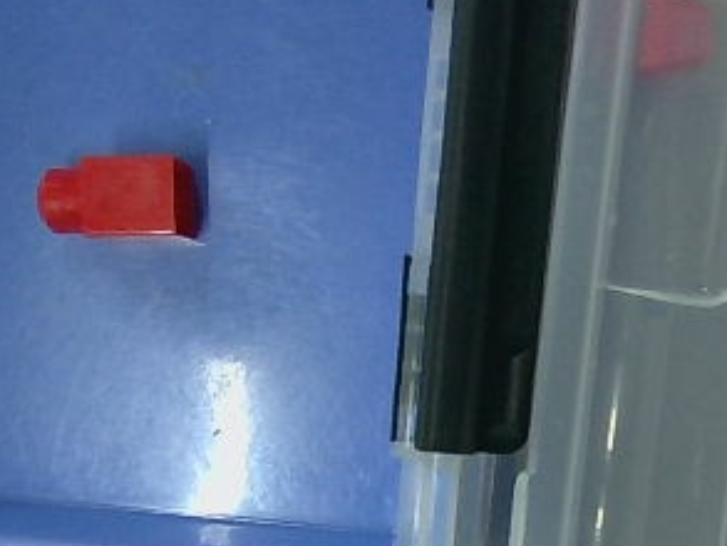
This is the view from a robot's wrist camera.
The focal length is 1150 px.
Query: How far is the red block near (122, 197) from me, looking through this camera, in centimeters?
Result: 45.7 cm.
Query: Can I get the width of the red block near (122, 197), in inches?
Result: 1.3 in.
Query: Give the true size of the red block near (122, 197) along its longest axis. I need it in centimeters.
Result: 6.3 cm.
